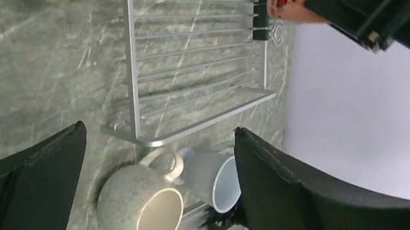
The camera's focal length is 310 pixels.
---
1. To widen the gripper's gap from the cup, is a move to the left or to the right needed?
Right.
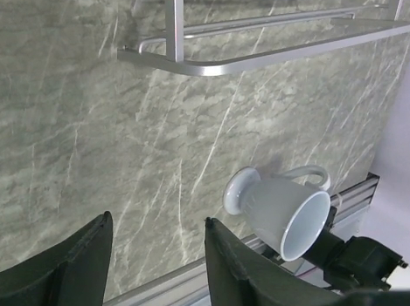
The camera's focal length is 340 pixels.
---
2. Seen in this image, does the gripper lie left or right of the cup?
Left.
